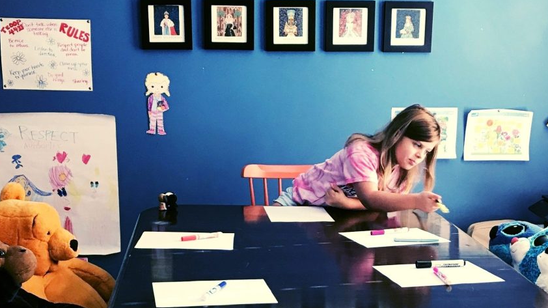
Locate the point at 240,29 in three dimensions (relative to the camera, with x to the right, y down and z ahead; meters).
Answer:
(-0.15, -0.57, 3.24)

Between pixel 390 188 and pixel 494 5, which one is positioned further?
pixel 494 5

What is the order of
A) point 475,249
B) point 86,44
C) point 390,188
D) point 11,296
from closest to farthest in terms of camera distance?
point 11,296 < point 475,249 < point 390,188 < point 86,44

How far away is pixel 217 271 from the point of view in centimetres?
189

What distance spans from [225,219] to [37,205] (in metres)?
0.63

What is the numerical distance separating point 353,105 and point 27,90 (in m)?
1.51

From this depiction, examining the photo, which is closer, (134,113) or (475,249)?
(475,249)

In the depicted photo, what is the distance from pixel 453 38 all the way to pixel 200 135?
1262mm

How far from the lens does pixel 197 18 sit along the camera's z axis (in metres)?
3.26

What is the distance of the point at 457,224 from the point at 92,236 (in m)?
1.76

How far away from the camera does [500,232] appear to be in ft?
7.78

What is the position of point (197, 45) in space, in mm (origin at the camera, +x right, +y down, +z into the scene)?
(-352, -497, 3270)

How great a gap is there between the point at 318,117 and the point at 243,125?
13.9 inches

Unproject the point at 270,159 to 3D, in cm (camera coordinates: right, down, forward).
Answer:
(-2, 2, 337)

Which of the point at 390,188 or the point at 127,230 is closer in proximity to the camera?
the point at 390,188

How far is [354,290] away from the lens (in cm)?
175

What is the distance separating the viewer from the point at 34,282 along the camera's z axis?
2.30 meters

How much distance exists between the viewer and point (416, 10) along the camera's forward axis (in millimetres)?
3267

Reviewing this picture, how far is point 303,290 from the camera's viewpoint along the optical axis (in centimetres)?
175

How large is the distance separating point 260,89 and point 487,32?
3.56ft

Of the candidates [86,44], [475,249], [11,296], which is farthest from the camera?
[86,44]

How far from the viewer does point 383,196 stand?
253cm

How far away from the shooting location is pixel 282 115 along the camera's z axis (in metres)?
3.33
